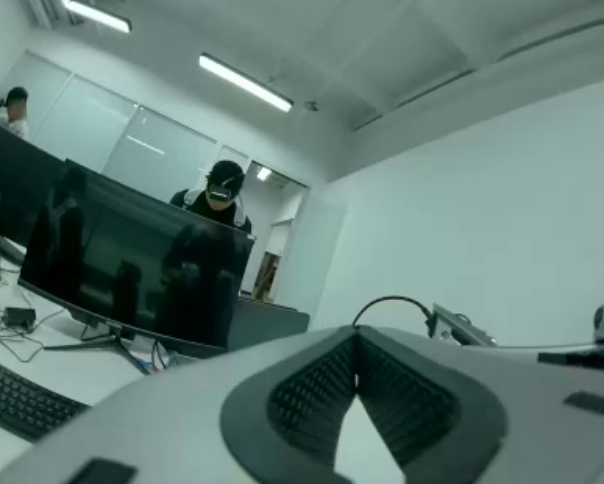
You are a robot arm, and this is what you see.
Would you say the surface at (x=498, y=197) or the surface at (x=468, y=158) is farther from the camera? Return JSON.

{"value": "surface at (x=468, y=158)"}

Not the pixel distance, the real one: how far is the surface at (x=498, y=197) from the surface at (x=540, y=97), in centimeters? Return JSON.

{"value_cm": 98.6}

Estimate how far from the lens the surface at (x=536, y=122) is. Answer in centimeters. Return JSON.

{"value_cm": 85.1}

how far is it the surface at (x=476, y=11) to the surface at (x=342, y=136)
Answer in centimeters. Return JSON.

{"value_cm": 255.2}

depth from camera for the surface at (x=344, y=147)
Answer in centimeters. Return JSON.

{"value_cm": 349.4}

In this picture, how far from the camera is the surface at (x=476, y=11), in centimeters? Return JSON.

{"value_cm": 107.0}

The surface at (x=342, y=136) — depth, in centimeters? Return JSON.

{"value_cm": 348.3}

